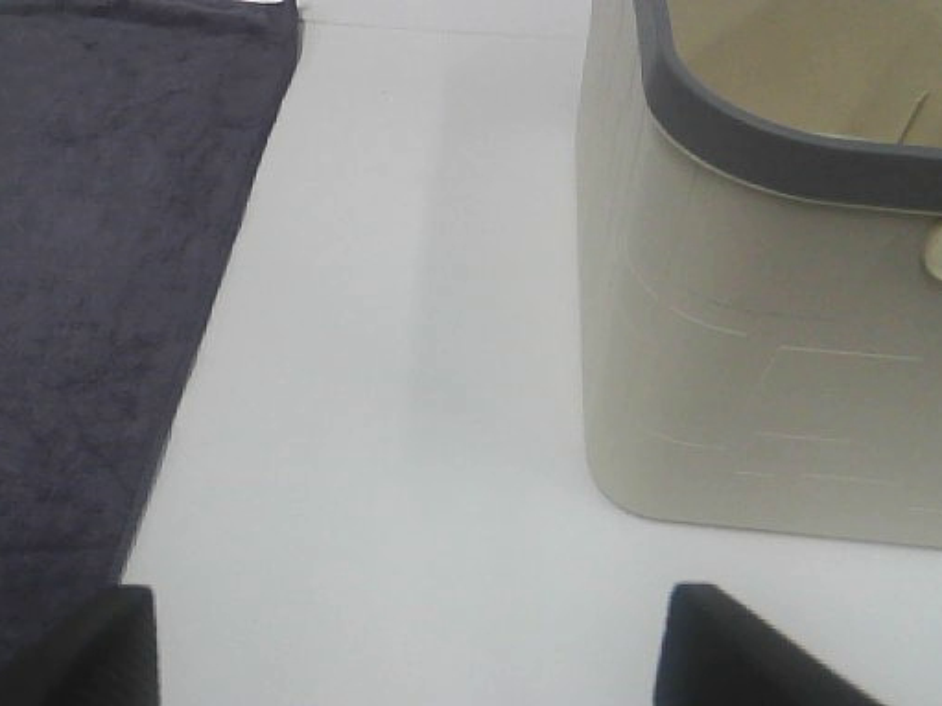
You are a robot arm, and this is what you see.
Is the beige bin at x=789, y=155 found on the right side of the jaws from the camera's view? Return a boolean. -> true
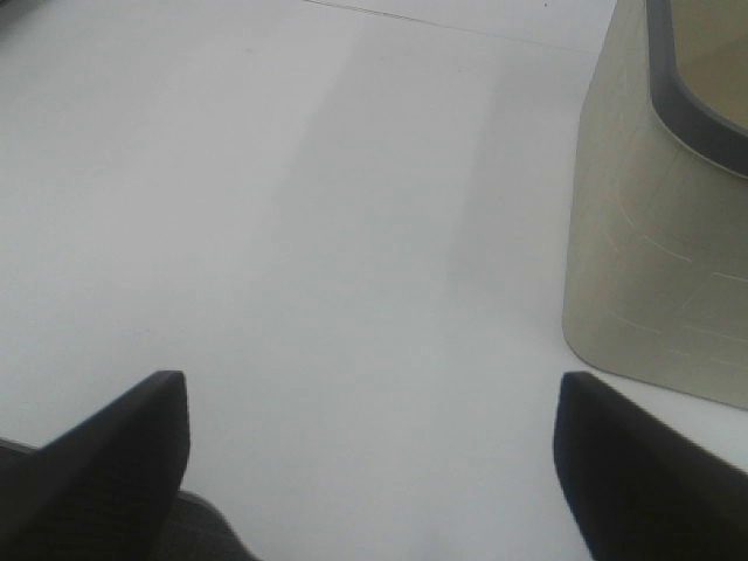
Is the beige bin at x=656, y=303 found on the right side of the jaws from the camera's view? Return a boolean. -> true
